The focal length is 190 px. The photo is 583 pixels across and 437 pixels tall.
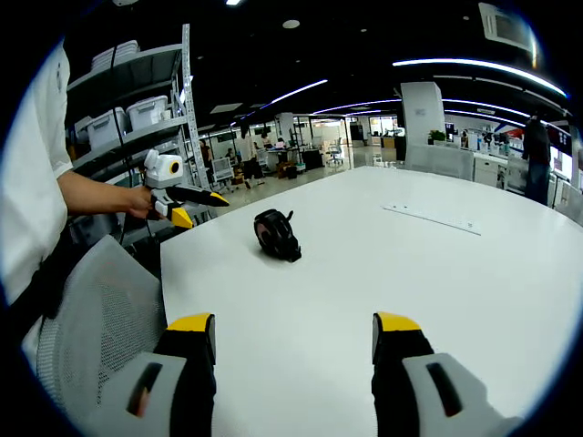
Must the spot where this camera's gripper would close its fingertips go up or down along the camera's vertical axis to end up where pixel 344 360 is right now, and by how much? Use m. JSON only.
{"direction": "down", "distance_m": 0.084}

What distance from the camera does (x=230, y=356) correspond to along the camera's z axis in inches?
7.30

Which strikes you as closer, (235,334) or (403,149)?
(235,334)

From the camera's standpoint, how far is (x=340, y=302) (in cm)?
24.6

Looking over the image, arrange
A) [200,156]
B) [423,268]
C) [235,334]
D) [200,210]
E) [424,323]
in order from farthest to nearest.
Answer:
[200,210], [200,156], [423,268], [235,334], [424,323]

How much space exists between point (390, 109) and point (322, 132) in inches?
87.42

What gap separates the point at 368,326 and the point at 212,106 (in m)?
5.570

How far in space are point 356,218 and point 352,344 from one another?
1.114ft

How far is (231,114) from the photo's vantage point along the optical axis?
4690 mm

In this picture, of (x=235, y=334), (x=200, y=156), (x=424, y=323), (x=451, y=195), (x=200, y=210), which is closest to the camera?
(x=424, y=323)

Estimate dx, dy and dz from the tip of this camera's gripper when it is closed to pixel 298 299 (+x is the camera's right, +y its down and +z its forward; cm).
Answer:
(0.1, 4.7, 13.9)

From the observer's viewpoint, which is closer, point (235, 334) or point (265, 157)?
point (235, 334)

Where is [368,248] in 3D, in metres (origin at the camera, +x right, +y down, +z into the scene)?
(0.140, 0.045, 0.349)

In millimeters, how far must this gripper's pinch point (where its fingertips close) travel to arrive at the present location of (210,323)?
73

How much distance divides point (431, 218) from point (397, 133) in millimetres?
5549

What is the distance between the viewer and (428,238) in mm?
336

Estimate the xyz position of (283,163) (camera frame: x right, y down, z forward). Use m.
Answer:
(-0.283, -1.551, 4.716)

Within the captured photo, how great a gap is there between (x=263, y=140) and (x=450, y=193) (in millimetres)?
5194

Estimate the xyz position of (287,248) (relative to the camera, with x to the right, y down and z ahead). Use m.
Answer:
(-0.014, 0.042, 0.349)

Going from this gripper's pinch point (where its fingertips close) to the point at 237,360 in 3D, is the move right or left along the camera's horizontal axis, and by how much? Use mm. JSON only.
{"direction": "left", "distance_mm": 72}

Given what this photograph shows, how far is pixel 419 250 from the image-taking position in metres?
0.307

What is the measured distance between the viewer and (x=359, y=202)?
1.882ft

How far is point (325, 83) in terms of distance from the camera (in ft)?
12.859

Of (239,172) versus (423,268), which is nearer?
(423,268)

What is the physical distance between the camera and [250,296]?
11.16 inches

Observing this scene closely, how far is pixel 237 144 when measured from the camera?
484.9 cm

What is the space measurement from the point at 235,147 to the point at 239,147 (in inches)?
4.02
